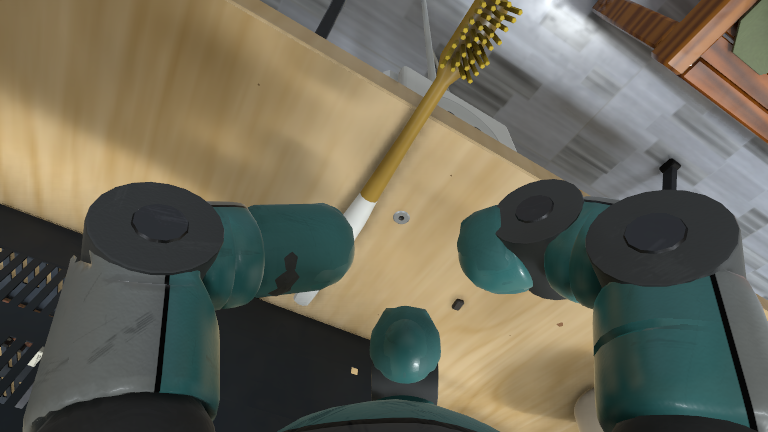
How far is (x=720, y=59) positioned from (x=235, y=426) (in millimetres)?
694

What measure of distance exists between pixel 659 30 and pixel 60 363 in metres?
0.73

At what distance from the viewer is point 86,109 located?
17.3 centimetres

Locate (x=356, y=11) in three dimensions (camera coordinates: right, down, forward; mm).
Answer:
(-54, -404, 802)

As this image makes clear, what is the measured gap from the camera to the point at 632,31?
24.78 inches

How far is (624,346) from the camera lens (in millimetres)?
61

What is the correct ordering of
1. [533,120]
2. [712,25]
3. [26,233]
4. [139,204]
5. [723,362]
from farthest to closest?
[533,120]
[712,25]
[26,233]
[139,204]
[723,362]

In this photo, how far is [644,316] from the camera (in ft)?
0.20

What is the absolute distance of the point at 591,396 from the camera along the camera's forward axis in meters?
0.27

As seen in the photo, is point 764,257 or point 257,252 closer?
point 257,252

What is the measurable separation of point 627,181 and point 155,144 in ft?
3.55

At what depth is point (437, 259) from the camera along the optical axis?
0.21 meters

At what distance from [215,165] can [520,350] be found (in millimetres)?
210

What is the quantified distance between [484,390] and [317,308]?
139mm

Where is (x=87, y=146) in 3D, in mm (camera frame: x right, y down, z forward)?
(-135, -32, 184)

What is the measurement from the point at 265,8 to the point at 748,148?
1.18m

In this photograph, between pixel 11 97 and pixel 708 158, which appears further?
pixel 708 158

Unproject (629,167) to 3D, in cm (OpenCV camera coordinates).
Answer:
(59.2, -11.7, 97.8)

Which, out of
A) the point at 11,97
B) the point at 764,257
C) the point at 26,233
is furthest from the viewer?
the point at 764,257

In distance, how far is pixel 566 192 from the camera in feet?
0.30

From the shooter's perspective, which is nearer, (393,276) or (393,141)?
(393,141)

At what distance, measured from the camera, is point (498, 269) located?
0.310ft

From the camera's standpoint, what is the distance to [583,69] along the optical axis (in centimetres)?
84.5
